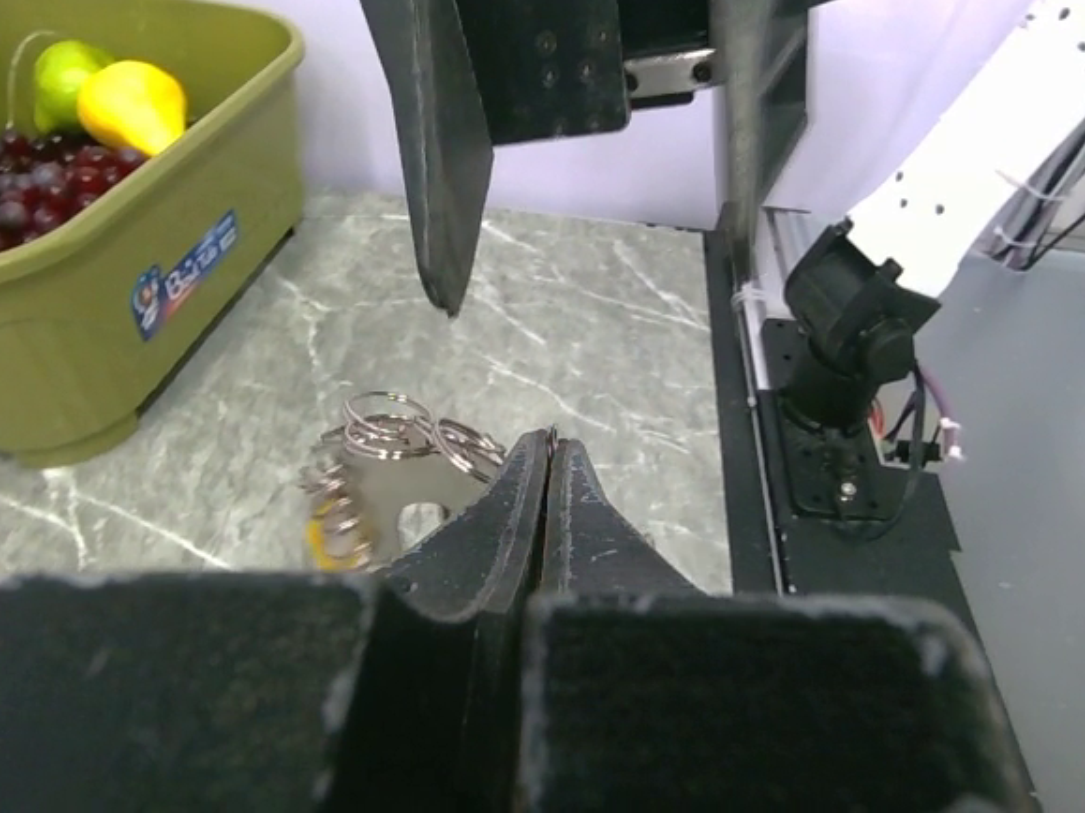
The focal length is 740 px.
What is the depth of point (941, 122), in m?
0.431
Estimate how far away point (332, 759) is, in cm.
3.3
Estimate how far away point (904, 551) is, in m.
0.481
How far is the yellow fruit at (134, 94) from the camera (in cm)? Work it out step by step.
Actual size ≈ 6.6 cm
Edge pixels: (124, 145), (141, 63)
Apparent size = √((141 - 124)² + (145 - 63)²) = 84 px
Depth = focal length × actual size / apparent size = 740 × 6.6 / 84 = 58.1 cm
